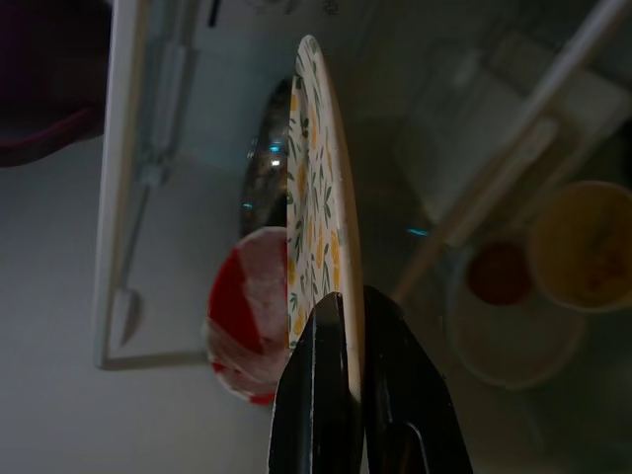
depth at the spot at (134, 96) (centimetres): 19.0
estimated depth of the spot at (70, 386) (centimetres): 25.7
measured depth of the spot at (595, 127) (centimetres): 27.9
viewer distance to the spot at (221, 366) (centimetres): 27.6
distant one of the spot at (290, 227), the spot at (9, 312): spot at (9, 312)
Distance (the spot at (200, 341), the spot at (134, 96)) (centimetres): 20.1
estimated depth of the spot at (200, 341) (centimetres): 32.0
